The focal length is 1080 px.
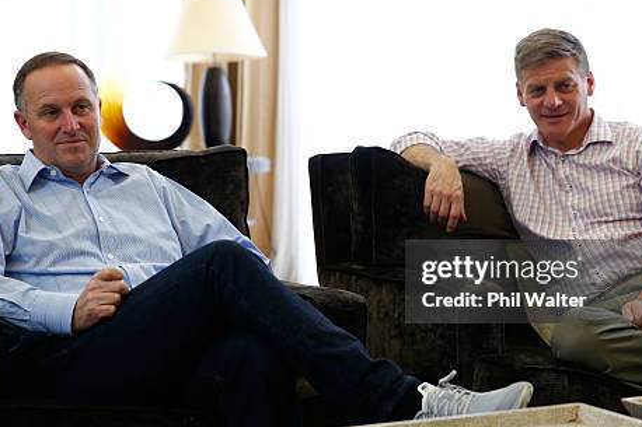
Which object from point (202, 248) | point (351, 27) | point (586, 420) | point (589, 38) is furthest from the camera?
point (351, 27)

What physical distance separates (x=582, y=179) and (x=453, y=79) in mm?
2184

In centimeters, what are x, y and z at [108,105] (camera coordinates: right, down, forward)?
(-84, -43, 426)

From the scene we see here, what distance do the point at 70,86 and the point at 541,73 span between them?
3.63 feet

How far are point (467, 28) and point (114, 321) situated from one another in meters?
3.04

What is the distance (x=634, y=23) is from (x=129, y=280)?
2.61 m

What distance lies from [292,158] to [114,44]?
104cm

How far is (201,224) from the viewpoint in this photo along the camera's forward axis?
245 cm

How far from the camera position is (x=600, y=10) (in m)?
4.22

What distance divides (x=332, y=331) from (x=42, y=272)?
0.66 m

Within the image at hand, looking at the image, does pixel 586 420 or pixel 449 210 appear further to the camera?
pixel 449 210

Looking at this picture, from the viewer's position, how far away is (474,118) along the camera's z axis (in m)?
4.67

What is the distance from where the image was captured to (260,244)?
18.1 ft

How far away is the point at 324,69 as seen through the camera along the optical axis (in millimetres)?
5199

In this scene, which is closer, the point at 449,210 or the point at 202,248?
the point at 202,248

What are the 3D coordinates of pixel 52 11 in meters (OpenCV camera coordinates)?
(-1.29, -0.97, 5.16)

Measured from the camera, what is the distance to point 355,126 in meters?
5.11

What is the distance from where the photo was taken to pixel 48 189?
2.34m

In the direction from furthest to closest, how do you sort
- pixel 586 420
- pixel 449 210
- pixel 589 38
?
1. pixel 589 38
2. pixel 449 210
3. pixel 586 420

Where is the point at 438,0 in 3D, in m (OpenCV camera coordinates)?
(0.52, -0.94, 4.76)

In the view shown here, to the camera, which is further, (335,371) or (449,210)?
(449,210)

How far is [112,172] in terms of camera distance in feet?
7.97

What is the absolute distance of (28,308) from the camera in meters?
2.02
